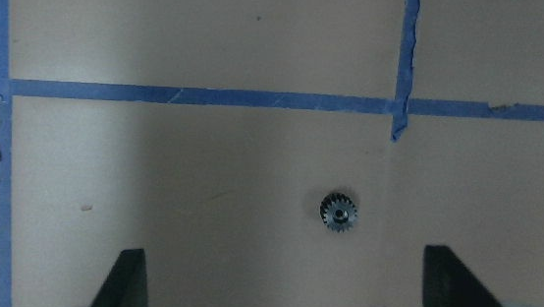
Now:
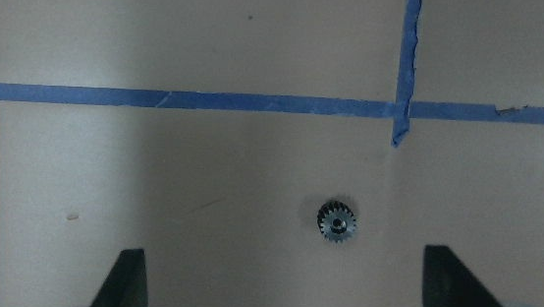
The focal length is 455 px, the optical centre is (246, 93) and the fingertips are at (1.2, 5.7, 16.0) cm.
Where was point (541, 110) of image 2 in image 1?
[531, 108]
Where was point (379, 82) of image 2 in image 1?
[379, 80]
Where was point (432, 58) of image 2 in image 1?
[430, 58]
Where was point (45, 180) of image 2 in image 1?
[60, 172]
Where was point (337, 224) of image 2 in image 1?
[339, 215]
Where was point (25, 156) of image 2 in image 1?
[41, 150]
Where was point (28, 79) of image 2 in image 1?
[46, 75]
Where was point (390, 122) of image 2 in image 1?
[389, 118]
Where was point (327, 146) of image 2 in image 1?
[330, 140]
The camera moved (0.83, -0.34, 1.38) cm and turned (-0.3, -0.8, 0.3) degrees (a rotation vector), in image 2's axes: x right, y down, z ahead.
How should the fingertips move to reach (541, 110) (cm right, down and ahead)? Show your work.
Match in image 1: (531, 108)
Lens distortion: small
With the camera's turn undone = (531, 108) rotated by (0.3, 0.8, -0.3) degrees = (540, 104)
Shift in y = 104 - 110 = -6 px, too small to triangulate
Estimated depth ≈ 26.7 cm
Right of the camera = (x - centre x) × depth / focal length = (541 - 246) × 26.7 / 455 = 17.3 cm
Down from the camera = (y - centre y) × depth / focal length = (110 - 93) × 26.7 / 455 = 1.0 cm
From the fingertips = (right, down, depth) - fingertips = (17.3, 1.0, 26.7) - (1.2, 5.7, 16.0) = (16.1, -4.7, 10.7) cm
Would closing now pinch that exact spot? no
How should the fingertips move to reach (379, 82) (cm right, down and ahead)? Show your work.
Match in image 1: (379, 80)
Lens distortion: small
With the camera's turn undone = (379, 80) rotated by (0.3, 0.8, -0.3) degrees = (386, 77)
Shift in x = 386 - 379 = 7 px, too small to triangulate
Estimated depth ≈ 26.3 cm
Right of the camera = (x - centre x) × depth / focal length = (379 - 246) × 26.3 / 455 = 7.7 cm
Down from the camera = (y - centre y) × depth / focal length = (82 - 93) × 26.3 / 455 = -0.6 cm
From the fingertips = (right, down, depth) - fingertips = (7.7, -0.6, 26.3) - (1.2, 5.7, 16.0) = (6.5, -6.3, 10.3) cm
Would closing now pinch that exact spot? no
